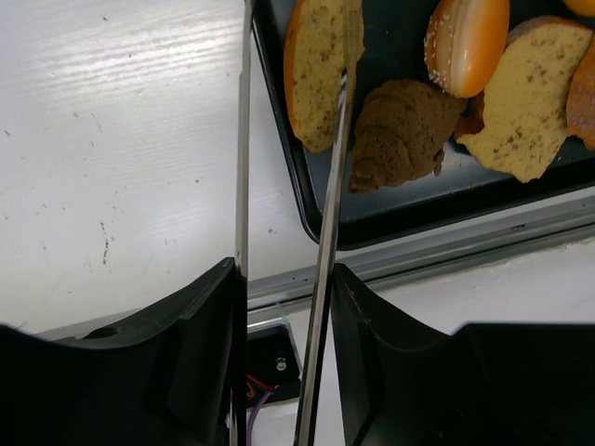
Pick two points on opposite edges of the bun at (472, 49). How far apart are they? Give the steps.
Actual span: about 4.9 cm
Endpoints: (424, 49), (503, 49)
Span in pixels = 503 - 424 = 79 px
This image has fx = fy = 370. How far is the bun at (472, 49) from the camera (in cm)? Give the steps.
Distance = focal length * actual span / span in pixels = 370 * 4.9 / 79 = 22.9 cm
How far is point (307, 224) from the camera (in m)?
0.29
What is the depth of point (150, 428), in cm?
7.1
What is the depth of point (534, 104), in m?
0.27
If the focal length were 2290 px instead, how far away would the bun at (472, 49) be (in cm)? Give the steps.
Distance = focal length * actual span / span in pixels = 2290 * 4.9 / 79 = 142.0 cm
